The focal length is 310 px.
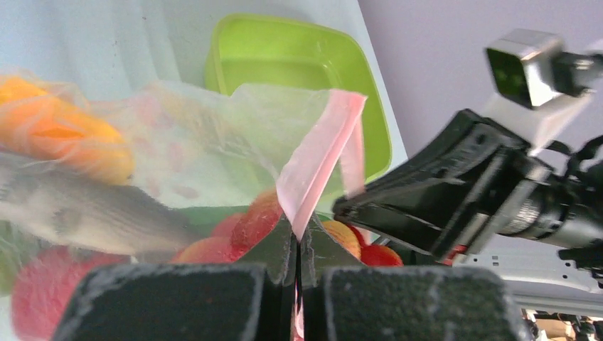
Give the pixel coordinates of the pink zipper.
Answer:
(318, 160)

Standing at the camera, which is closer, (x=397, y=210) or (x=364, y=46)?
(x=397, y=210)

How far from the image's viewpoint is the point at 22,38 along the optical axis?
1.004 ft

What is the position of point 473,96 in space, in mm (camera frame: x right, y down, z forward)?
(417, -181, 744)

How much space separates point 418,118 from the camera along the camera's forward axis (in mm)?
845

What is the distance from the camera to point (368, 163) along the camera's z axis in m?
0.590

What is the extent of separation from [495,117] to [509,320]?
221 millimetres

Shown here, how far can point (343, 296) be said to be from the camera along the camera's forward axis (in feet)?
0.107

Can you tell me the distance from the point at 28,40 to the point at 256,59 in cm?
29.1

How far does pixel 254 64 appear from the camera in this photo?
50.8 centimetres

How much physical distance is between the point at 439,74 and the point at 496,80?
64.0 cm

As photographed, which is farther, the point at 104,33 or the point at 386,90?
the point at 386,90

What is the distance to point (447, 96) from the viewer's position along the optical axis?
2.564ft

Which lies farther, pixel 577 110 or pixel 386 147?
pixel 386 147

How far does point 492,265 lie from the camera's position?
49.9cm

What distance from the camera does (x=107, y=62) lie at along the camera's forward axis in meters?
0.355

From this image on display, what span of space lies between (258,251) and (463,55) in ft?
2.686

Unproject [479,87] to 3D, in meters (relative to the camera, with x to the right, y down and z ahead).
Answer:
(0.423, -0.200, 0.730)
